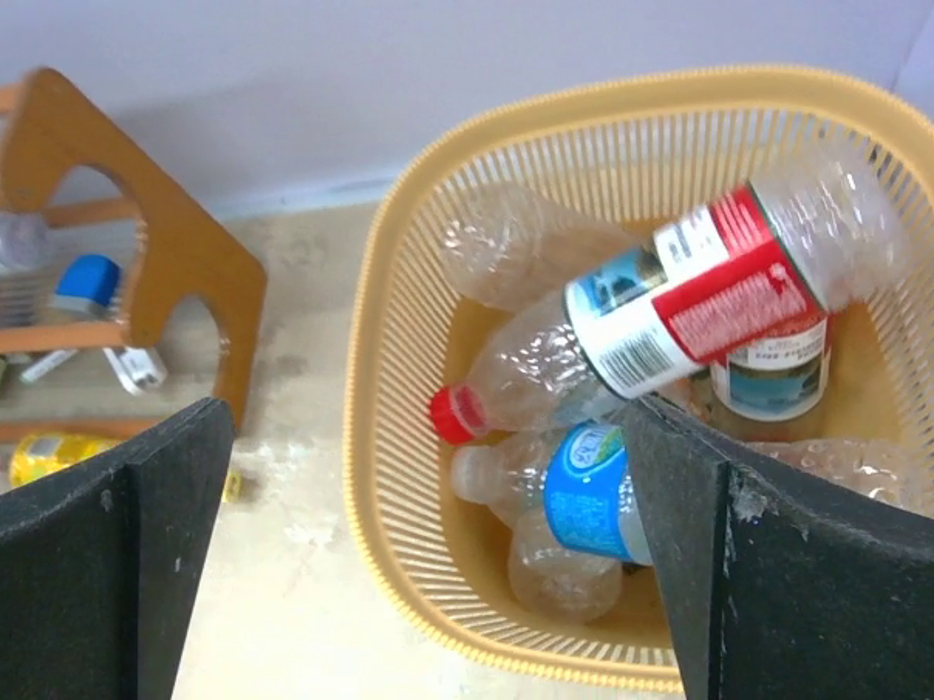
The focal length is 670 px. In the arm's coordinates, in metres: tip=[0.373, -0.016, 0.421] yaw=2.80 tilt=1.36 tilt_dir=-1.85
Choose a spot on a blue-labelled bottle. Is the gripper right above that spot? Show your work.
Blue-labelled bottle: at (585, 493)
Spot straight below the gripper: (554, 540)
Offset right in the picture: about 0.017 m
Offset up in the picture: about 0.017 m
Picture right, in the arm's axes = (cos(yaw), sin(yaw)) = (cos(2.80), sin(2.80)) = (-0.942, 0.335)
Picture up, in the arm's axes = (-sin(yaw), cos(yaw)) = (-0.335, -0.942)
Move = offset right * picture right + offset up * picture up = 0.017 * (-0.942, 0.335) + 0.017 * (-0.335, -0.942) = (-0.022, -0.010) m
New position = tip + move = (0.373, -0.016) + (-0.022, -0.010) = (0.351, -0.026) m
Distance to move = sqrt((-0.022)^2 + (-0.010)^2) = 0.024 m
Lined up (within 0.02 m)? 0.024 >= 0.02, so no
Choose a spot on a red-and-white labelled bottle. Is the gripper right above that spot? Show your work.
Red-and-white labelled bottle: at (693, 299)
Spot straight below the gripper: (554, 540)
Offset right in the picture: about 0.073 m
Offset up in the picture: about 0.083 m
Picture right, in the arm's axes = (cos(yaw), sin(yaw)) = (cos(2.80), sin(2.80)) = (-0.942, 0.335)
Picture up, in the arm's axes = (-sin(yaw), cos(yaw)) = (-0.335, -0.942)
Move = offset right * picture right + offset up * picture up = 0.073 * (-0.942, 0.335) + 0.083 * (-0.335, -0.942) = (-0.097, -0.054) m
New position = tip + move = (0.373, -0.016) + (-0.097, -0.054) = (0.276, -0.070) m
Distance to move = sqrt((-0.097)^2 + (-0.054)^2) = 0.111 m
Lined up (within 0.02 m)? 0.111 >= 0.02, so no
